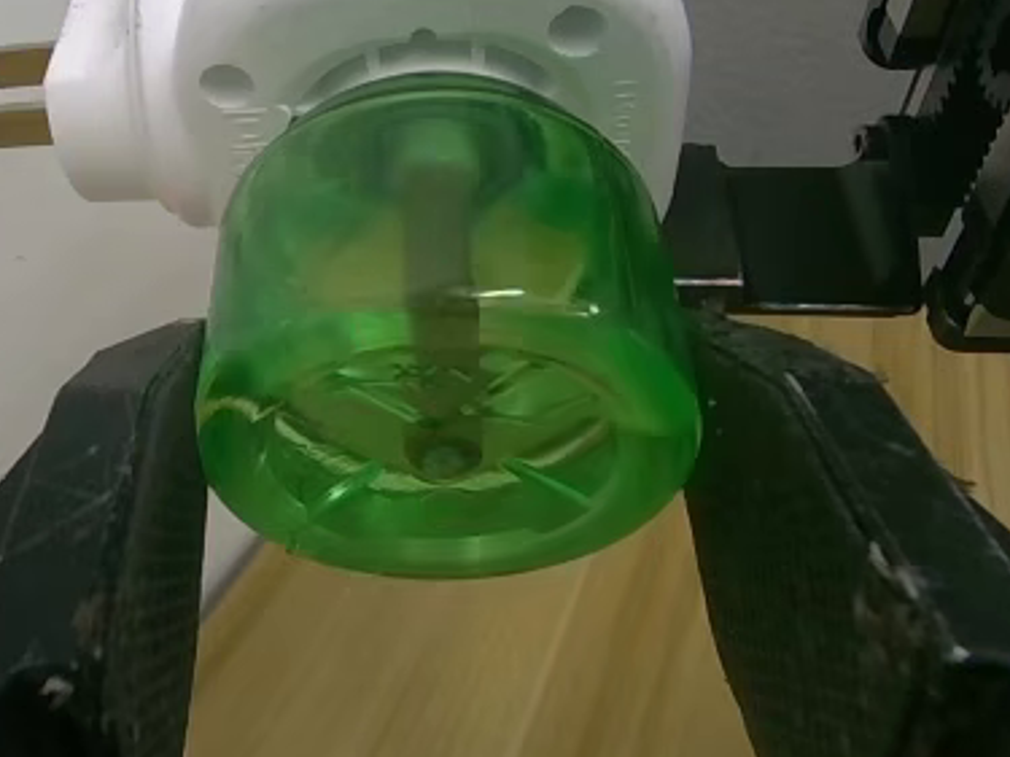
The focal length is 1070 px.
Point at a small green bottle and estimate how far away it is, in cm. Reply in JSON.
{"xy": [448, 391], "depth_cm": 7.9}
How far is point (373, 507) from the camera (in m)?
0.085
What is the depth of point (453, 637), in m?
0.338
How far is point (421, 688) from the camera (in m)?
0.320
